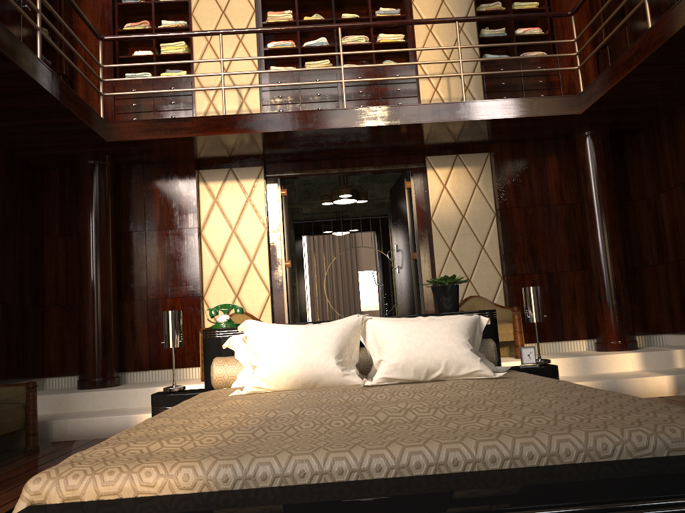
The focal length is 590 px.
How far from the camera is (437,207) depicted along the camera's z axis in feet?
17.8

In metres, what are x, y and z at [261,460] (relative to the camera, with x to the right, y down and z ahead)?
(-0.16, 0.40, 1.15)

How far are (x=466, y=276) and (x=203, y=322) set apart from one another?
2387 mm

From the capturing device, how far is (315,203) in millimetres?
7132

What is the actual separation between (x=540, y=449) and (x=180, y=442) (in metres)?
0.77

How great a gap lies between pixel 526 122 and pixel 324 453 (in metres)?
4.33

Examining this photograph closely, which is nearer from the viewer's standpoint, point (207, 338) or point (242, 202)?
point (207, 338)

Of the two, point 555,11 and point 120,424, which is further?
point 555,11

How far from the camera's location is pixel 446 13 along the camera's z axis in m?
5.66

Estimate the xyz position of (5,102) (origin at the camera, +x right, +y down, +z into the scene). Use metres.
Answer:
(-2.16, -0.99, 3.81)

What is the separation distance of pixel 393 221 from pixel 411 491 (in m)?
5.31

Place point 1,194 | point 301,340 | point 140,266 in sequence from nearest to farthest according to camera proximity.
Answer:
point 301,340
point 1,194
point 140,266

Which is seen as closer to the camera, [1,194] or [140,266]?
[1,194]

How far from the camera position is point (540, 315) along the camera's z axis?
9.72 feet

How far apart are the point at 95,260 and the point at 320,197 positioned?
2917 millimetres

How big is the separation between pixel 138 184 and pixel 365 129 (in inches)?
82.7

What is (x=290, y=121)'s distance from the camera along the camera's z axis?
186 inches

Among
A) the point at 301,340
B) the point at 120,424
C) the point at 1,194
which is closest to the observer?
the point at 301,340

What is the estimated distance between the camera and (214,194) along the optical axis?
17.7 ft

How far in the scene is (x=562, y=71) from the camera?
5669mm

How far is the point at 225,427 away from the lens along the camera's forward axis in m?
1.54

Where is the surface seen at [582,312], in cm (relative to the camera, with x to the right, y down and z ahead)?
(212, 49, 524)

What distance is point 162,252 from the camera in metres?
5.22
